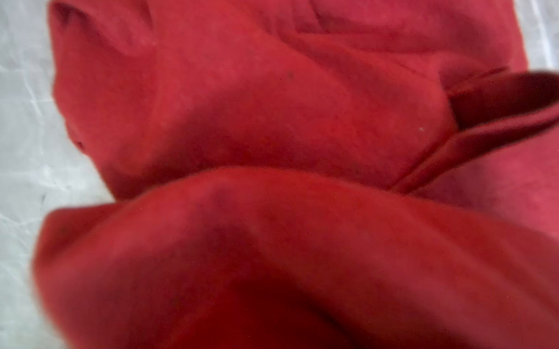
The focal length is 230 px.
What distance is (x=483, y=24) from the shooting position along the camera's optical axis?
95 mm

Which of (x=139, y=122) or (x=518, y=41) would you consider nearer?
(x=139, y=122)

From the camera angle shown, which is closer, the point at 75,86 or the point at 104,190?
the point at 75,86

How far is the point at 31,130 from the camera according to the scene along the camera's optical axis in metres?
0.113

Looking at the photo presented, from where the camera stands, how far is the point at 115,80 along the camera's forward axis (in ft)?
0.263

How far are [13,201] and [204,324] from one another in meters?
0.142

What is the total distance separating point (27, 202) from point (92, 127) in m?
0.085

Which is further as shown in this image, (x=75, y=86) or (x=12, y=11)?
(x=12, y=11)

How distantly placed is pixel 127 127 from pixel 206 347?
0.235ft

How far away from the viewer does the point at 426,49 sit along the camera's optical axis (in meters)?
0.096

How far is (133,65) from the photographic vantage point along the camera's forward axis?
0.269 feet

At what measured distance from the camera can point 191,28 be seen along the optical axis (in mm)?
76

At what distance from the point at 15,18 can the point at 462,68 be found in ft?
0.717

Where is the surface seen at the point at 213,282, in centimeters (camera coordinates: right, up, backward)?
(-1.8, -2.7, -6.4)

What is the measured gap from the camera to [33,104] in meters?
0.113

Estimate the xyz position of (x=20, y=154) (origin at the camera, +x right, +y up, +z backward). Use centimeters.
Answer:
(-14.4, 1.0, -11.4)

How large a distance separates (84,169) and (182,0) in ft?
0.329

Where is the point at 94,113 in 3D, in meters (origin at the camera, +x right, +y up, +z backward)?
(-0.069, 0.021, -0.079)

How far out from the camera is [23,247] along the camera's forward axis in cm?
11.7

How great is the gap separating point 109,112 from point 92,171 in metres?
0.058

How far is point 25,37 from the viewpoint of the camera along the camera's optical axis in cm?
11.0
